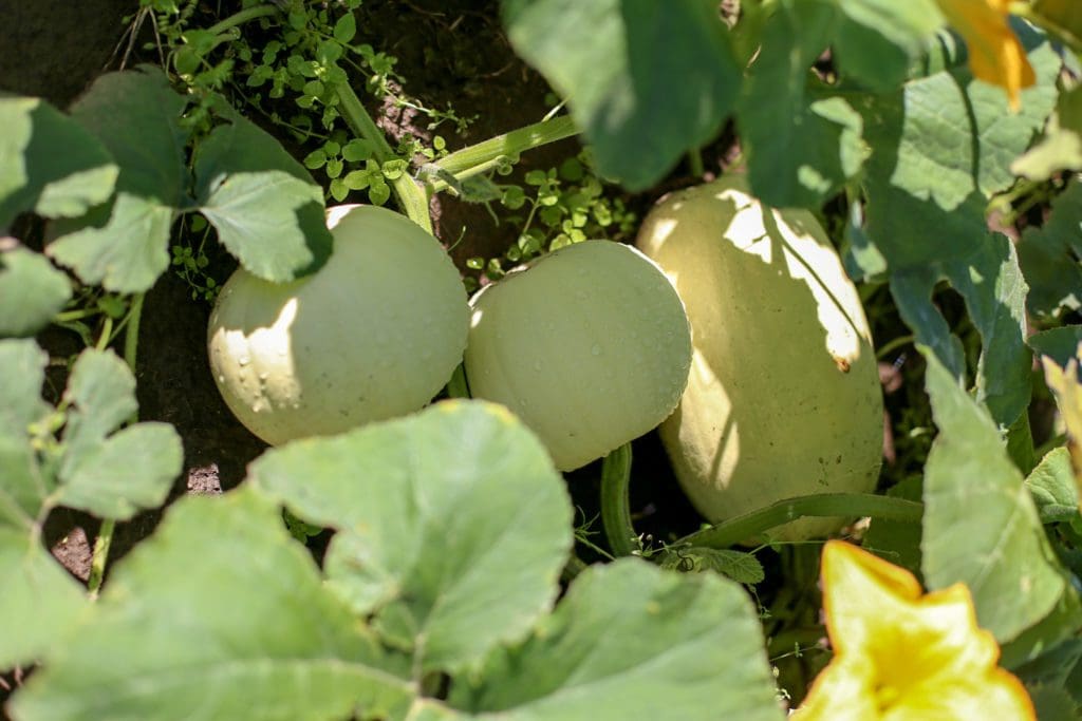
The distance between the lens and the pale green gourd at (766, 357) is 109.5 centimeters.
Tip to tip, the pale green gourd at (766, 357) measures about 24.0 centimeters.
